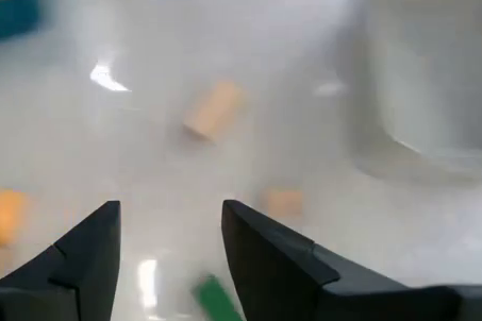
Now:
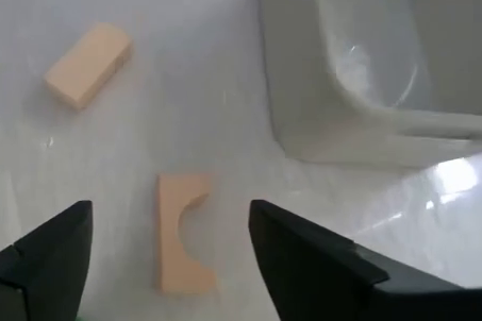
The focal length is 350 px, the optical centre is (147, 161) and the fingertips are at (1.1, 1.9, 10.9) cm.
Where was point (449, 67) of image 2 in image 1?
out of view
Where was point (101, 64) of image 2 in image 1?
[222, 110]
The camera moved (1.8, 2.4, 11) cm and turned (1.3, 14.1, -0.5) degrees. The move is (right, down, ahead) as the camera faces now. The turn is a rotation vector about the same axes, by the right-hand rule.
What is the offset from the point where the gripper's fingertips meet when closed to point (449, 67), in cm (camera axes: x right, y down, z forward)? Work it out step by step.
In image 1: out of view, so can't triangulate
Estimated depth ~ 23.3 cm
Right of the camera ~ 20.4 cm
Down from the camera ~ -6.4 cm
Offset = (right, down, depth) - fingertips = (20.4, -6.4, 23.3) - (1.1, 1.9, 10.9) = (19.3, -8.3, 12.4) cm
Is that point where the fingertips would close? no
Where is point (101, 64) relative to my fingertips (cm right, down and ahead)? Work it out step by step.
In image 1: (222, 110)
Lens distortion: small
With the camera's turn undone = (222, 110) rotated by (-1.3, -14.1, 0.5) degrees = (135, 119)
Shift in y = 119 - 64 = 55 px
Pixels from centre = 119 - 161 = -42 px
Depth = (focal length * move down - pixels from centre * move ahead) / shift = (350 * 2.4 - (-42) * 11) / 55 = (840 - (-462)) / 55 = 1302 / 55 = 23.7 cm
Right of the camera = (x - centre x) * depth / focal length = (101 - 147) * 23.7 / 350 = -3.1 cm
Down from the camera = (y - centre y) * depth / focal length = (64 - 161) * 23.7 / 350 = -6.6 cm
Offset = (right, down, depth) - fingertips = (-3.1, -6.6, 23.7) - (1.1, 1.9, 10.9) = (-4.2, -8.5, 12.8) cm
Is that point where the fingertips would close? no
